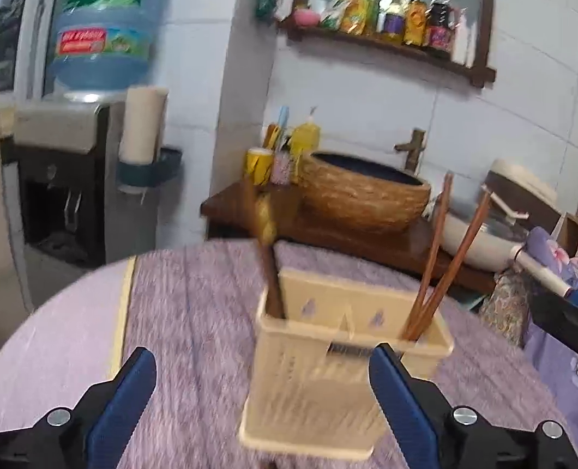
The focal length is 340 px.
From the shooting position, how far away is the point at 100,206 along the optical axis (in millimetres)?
670

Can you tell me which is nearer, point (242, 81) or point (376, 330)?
point (376, 330)

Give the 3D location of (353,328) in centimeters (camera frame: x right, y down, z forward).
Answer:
(5.6, 8.0, 27.6)

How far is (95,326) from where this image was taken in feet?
1.155

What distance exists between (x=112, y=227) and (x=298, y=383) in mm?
679

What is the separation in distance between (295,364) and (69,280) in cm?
77.0

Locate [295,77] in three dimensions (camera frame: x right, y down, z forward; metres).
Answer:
(0.032, -0.564, 1.104)

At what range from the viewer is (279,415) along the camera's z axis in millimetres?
242

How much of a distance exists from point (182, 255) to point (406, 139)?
89.2cm

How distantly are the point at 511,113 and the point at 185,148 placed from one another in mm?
1122

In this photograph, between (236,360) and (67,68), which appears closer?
(236,360)

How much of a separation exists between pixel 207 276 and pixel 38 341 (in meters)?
0.277

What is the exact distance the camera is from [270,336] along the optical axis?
20.5cm

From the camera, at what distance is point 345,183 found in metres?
0.779

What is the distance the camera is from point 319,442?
10.14 inches

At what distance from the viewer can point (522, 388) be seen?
1.260 feet

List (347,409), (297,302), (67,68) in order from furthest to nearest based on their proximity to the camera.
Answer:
(67,68) > (297,302) > (347,409)

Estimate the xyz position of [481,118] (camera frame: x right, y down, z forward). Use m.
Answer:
(0.696, -0.426, 1.008)

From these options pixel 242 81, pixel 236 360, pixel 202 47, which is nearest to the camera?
pixel 236 360

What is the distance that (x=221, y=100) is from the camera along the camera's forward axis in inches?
31.51

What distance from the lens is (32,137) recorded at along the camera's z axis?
0.604 m

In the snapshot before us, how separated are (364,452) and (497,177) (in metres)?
0.966

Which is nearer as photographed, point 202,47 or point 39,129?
point 39,129
